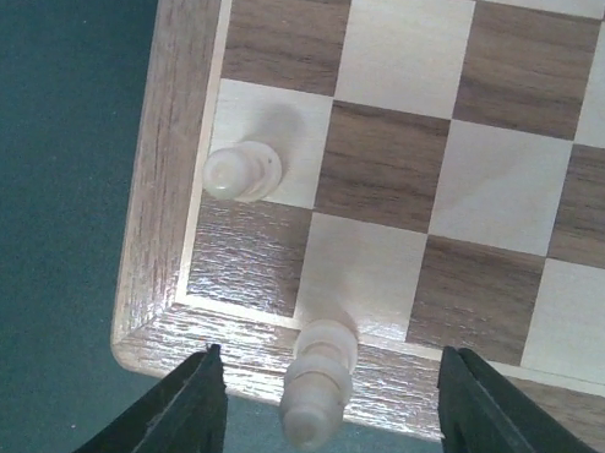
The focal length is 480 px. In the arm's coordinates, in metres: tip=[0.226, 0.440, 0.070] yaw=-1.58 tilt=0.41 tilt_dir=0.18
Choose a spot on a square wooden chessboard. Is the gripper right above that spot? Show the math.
Square wooden chessboard: pixel (479, 91)
Where the gripper would land: (332, 375)
Offset right in the image ≈ 0.034 m
Offset up in the image ≈ 0.061 m
Image right, in the arm's axes = (cos(yaw), sin(yaw)) = (cos(-1.58), sin(-1.58)) = (-0.009, -1.000)
Image up, in the arm's axes = (-sin(yaw), cos(yaw)) = (1.000, -0.009)
Move = offset right * image right + offset up * image up = 0.034 * (-0.009, -1.000) + 0.061 * (1.000, -0.009) = (0.061, -0.035) m
Target = tip + move = (0.226, 0.440) + (0.061, -0.035) = (0.287, 0.405) m
Distance to move = sqrt(0.061^2 + (-0.035)^2) = 0.070 m
Lined up (within 0.02 m)? 0.070 >= 0.02, so no
